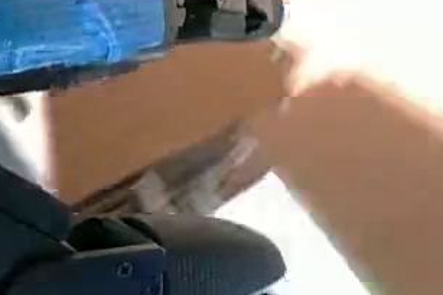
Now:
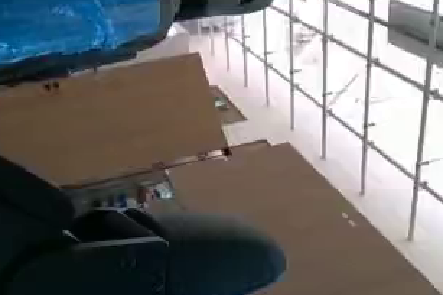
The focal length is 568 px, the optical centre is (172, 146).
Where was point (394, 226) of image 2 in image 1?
out of view
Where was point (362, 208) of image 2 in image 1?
out of view
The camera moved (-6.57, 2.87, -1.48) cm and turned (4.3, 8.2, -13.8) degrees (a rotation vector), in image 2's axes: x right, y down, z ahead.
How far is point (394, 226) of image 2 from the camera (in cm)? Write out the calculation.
Match in image 1: out of view, so can't triangulate
Depth by eye ≈ 304.0 cm
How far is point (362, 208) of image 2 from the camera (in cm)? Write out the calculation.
Match in image 1: out of view, so can't triangulate
Depth by eye ≈ 318.5 cm
